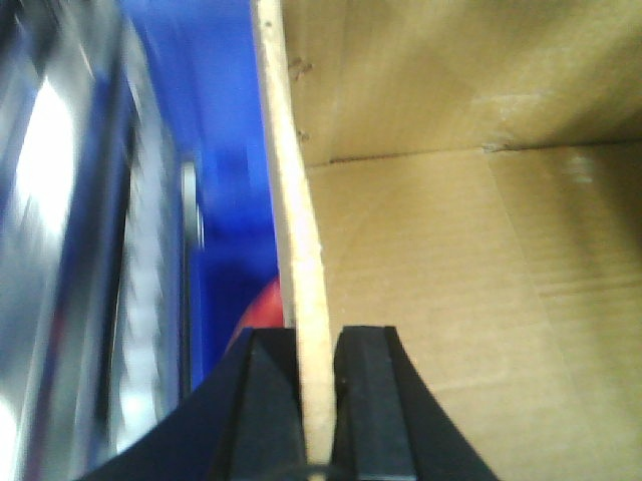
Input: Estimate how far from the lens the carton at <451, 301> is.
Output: Around 30.3cm.
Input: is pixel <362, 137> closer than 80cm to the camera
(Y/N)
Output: Y
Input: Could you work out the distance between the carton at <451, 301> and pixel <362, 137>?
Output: ~11.6cm
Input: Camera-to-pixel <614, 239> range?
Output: It's 33.5cm away.
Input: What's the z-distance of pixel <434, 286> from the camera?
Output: 30.7cm, roughly.
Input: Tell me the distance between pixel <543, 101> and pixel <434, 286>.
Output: Close to 13.6cm.
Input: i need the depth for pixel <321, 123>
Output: 29.7cm or so.
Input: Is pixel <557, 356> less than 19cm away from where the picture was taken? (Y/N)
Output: N
